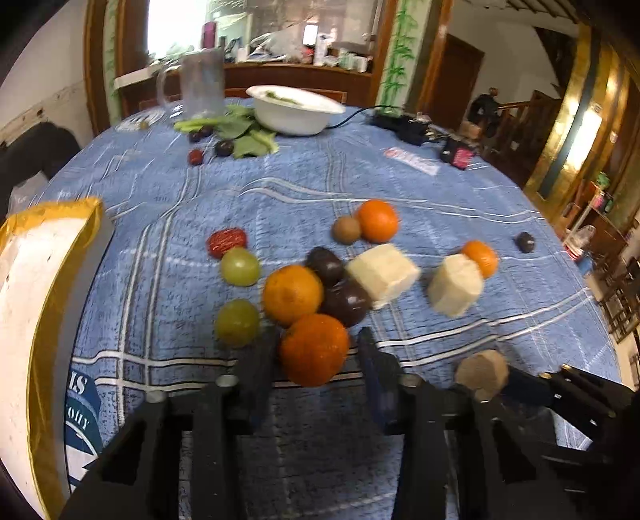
**What's the depth of point [313, 268] in this frame?**
14.8 cm

**How far does the camera sit from point [362, 274]?**
14.1 cm

**Given point [254, 127] and point [375, 333], return the one farther from the camera.**
point [254, 127]

**How far away from the viewer does point [150, 270] sit?**
13.3 cm

**Can you tell how far point [391, 83] is from the camera?**
93.2 cm

**Point [362, 274] from point [391, 83], distance?**
127.0 cm

